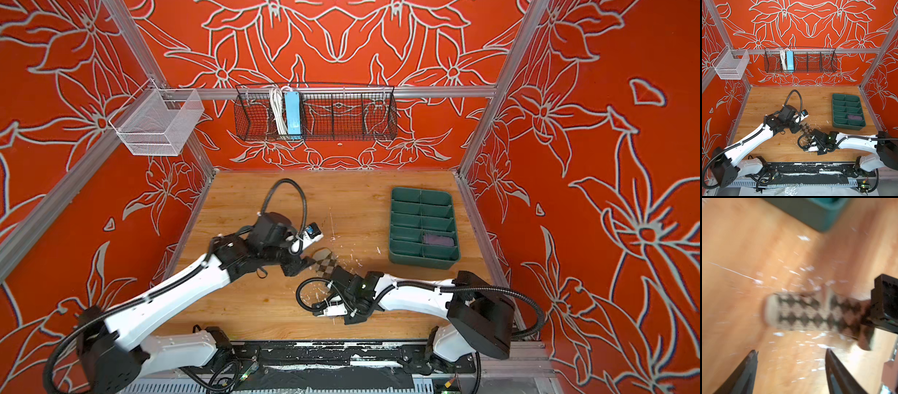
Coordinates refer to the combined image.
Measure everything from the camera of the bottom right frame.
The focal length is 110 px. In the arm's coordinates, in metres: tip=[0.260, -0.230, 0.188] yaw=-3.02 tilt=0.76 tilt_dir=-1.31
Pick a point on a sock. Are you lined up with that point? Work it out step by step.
Sock: pixel (808, 313)
Going straight down, the gripper lands at: (798, 337)
Gap right in the picture ≈ 0.027 m
Gap up in the picture ≈ 0.051 m
Picture right, in the arm's axes = (cos(yaw), sin(yaw)) = (cos(-3.02), sin(-3.02)) = (-0.993, -0.121)
Picture up, in the arm's axes = (-sin(yaw), cos(yaw)) = (0.121, -0.993)
Move = gap right × picture right + gap up × picture up = 0.027 × (-0.993, -0.121) + 0.051 × (0.121, -0.993) = (-0.021, -0.054) m
New position = tip + move = (0.260, -0.230) + (-0.021, -0.054) = (0.239, -0.284) m
Distance to move = √((-0.021)² + (-0.054)²) = 0.058 m
Lined up (within 0.02 m)? 0.058 ≥ 0.02, so no
